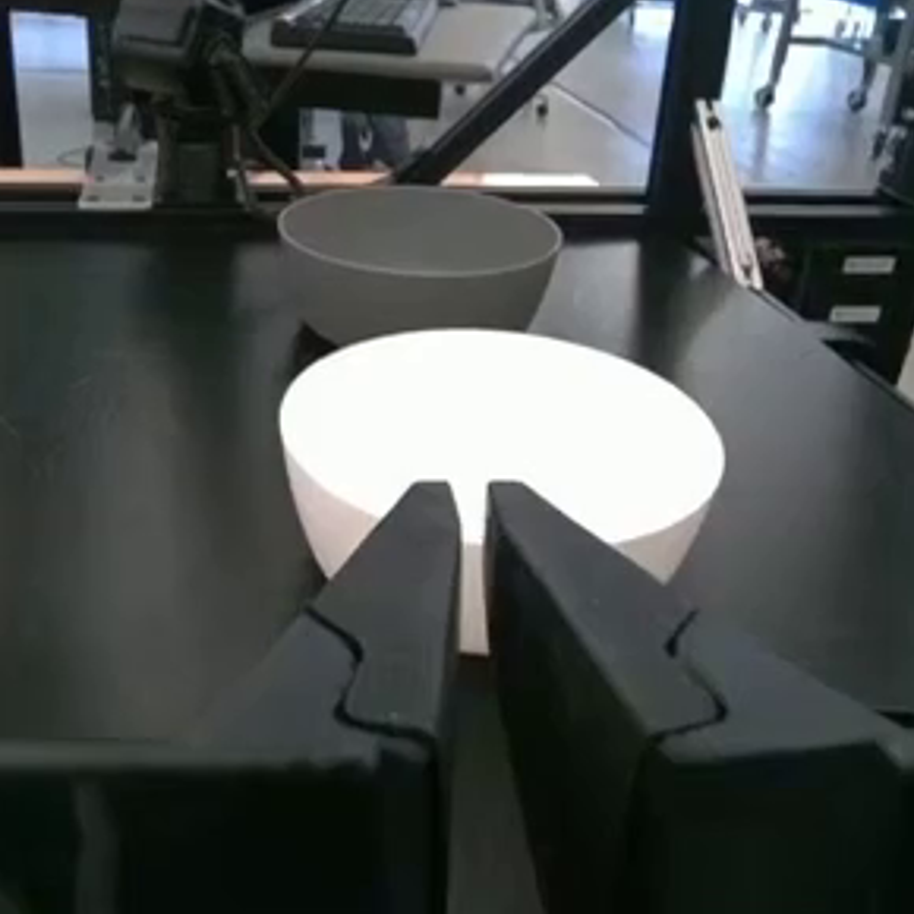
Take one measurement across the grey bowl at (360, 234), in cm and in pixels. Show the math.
True size ≈ 15.2 cm
Opposite edges: (288, 273), (558, 249)
Size in the image = √((558 − 288)² + (273 − 249)²) = 271 px
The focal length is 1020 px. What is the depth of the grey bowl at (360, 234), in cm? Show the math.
Depth = focal length × true size / size in the image = 1020 × 15.2 / 271 = 57.2 cm
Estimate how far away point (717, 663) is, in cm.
6.5
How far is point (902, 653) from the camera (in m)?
0.351
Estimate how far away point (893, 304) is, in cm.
82.5
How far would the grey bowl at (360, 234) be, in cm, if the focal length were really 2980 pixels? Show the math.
Depth = focal length × true size / size in the image = 2980 × 15.2 / 271 = 167.1 cm
